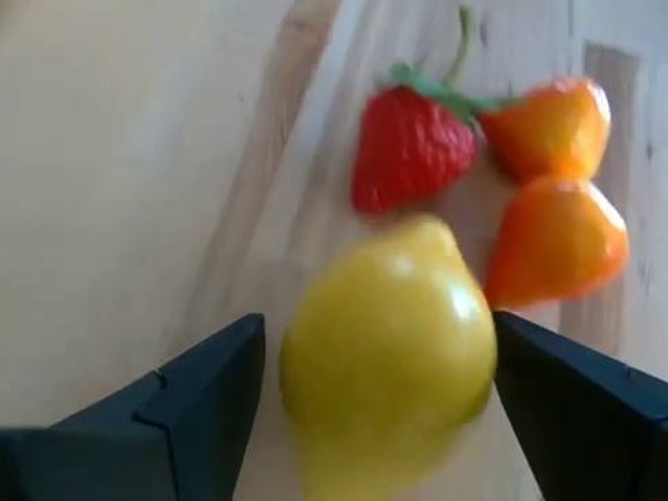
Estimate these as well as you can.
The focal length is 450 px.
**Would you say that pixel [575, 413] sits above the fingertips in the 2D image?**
No.

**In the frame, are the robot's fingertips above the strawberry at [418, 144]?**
No.

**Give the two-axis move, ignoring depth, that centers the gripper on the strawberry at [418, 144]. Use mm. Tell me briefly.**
Move the gripper 8 mm right and 42 mm up.

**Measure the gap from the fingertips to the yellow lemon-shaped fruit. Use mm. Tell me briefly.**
29 mm in a straight line.

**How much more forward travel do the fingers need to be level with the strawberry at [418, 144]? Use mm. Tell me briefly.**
Around 14 mm to go.

